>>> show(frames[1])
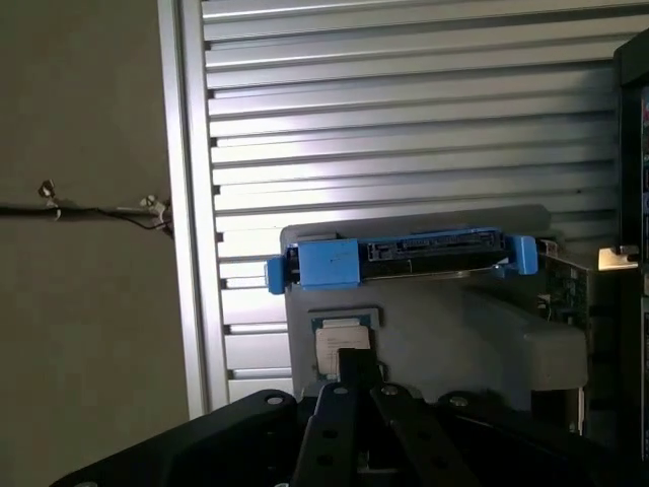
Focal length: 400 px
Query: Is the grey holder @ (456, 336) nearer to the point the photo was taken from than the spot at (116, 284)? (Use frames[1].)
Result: yep
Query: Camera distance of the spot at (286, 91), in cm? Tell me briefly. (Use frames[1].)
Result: 31.9 centimeters or so.
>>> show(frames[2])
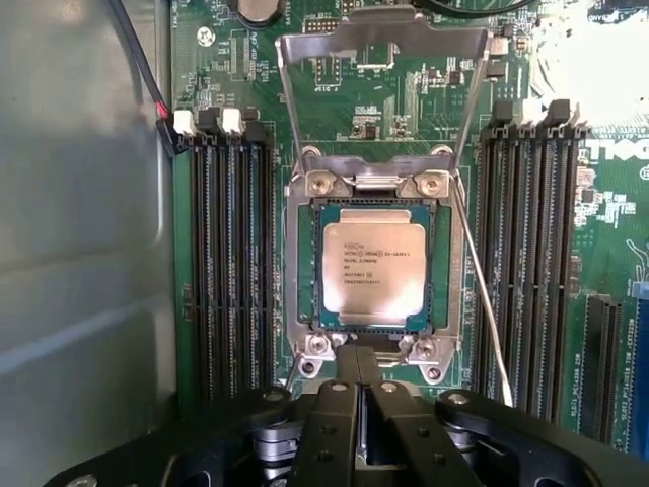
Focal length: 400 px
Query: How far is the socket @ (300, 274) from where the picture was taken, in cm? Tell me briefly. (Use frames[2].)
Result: 18.1 centimeters from the camera.
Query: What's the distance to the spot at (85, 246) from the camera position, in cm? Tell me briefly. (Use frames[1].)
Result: Close to 110.1 centimeters.
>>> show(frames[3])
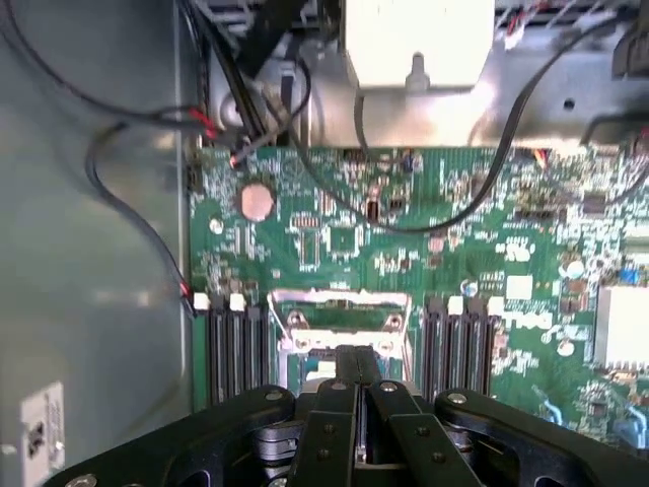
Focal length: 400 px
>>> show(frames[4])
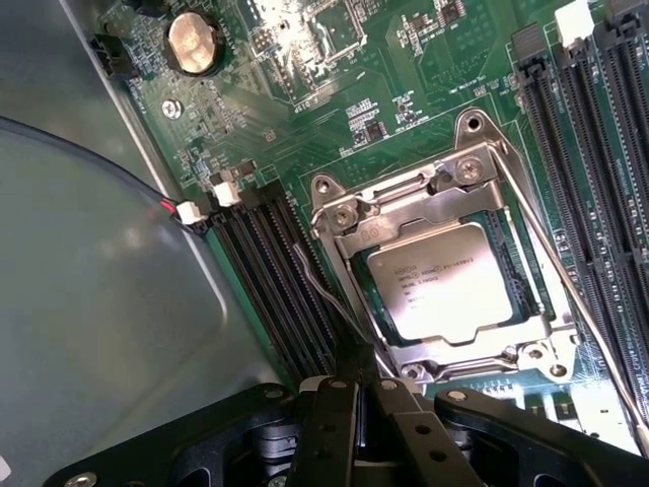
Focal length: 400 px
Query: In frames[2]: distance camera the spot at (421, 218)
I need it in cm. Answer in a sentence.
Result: The depth is 16.8 centimeters.
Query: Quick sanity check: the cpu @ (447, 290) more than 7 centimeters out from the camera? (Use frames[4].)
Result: yep
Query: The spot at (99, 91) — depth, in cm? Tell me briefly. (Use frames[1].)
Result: Estimated at 107.7 centimeters.
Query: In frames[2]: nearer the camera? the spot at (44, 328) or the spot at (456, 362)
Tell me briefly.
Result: The spot at (44, 328).
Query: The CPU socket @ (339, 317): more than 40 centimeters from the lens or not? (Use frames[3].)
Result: nope
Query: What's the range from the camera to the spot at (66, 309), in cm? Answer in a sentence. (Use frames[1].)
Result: The spot at (66, 309) sits about 111.6 centimeters away.
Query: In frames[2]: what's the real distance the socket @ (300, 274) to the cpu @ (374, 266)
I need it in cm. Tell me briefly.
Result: Around 3.4 centimeters, point to point.
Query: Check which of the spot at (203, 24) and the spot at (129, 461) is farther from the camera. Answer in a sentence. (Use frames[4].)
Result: The spot at (203, 24) is deeper.
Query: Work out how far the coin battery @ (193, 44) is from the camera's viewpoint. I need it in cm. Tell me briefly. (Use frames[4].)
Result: 14.6 centimeters, roughly.
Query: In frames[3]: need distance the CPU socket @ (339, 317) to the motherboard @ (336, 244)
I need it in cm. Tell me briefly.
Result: 4.2 centimeters or so.
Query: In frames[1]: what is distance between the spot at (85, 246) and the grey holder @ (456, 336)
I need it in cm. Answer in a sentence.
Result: It's about 110.2 centimeters.
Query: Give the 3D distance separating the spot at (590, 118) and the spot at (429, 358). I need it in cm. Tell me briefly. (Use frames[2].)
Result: Estimated: 12.2 centimeters.
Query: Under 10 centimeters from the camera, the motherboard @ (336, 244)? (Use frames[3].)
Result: nope
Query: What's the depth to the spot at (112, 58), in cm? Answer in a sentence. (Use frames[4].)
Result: I'd say 15.6 centimeters.
